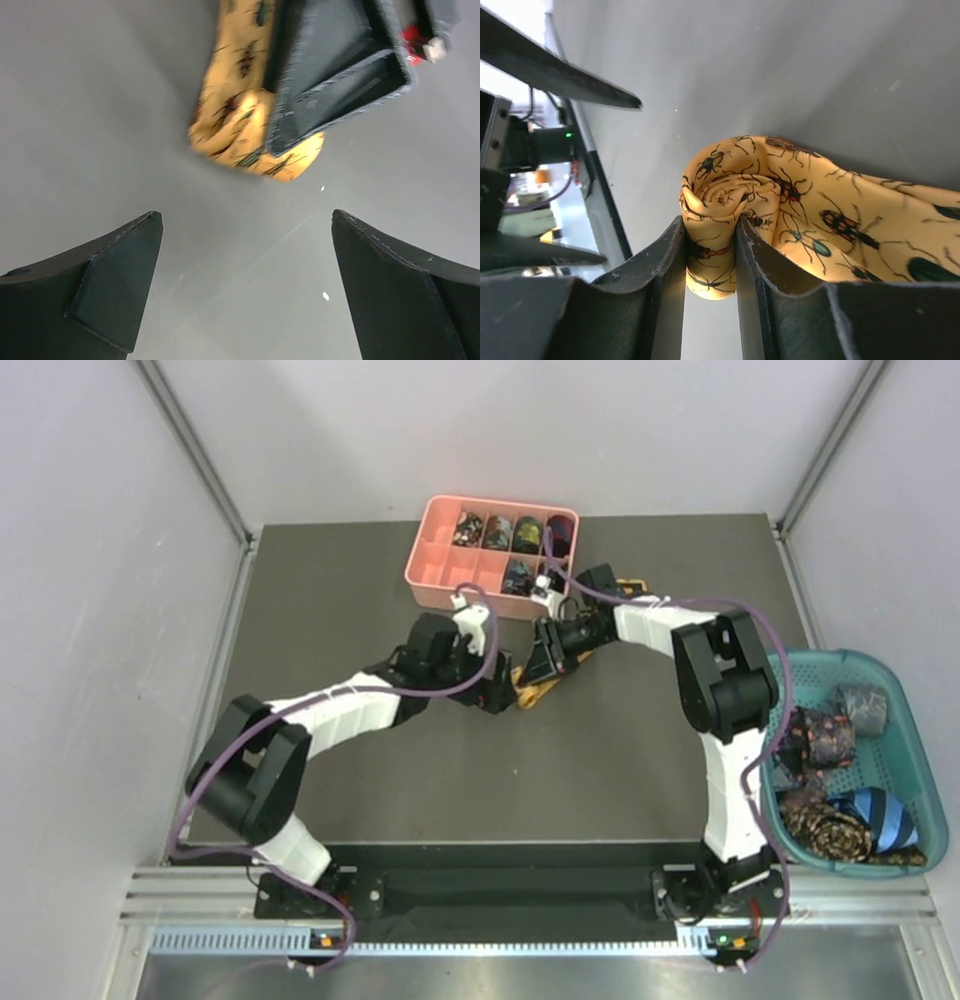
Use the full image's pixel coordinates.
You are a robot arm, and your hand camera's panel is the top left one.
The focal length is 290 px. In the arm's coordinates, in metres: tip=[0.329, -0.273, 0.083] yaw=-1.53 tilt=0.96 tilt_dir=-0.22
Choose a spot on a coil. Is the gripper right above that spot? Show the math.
Coil: at (232, 127)
Spot straight below the gripper: (214, 211)
Error right in the image ≈ -0.001 m
Error up in the image ≈ 0.050 m
Image right, in the arm's axes = (cos(yaw), sin(yaw)) = (cos(-1.53), sin(-1.53)) = (0.041, -0.999)
Image up, in the arm's axes = (-sin(yaw), cos(yaw)) = (0.999, 0.041)
Move = error right × image right + error up × image up = -0.001 × (0.041, -0.999) + 0.050 × (0.999, 0.041) = (0.050, 0.003) m
New position = tip + move = (0.329, -0.273) + (0.050, 0.003) = (0.379, -0.270) m
Distance to move = √(0.050² + 0.003²) = 0.050 m
Lined up (within 0.02 m)? 0.050 ≥ 0.02, so no
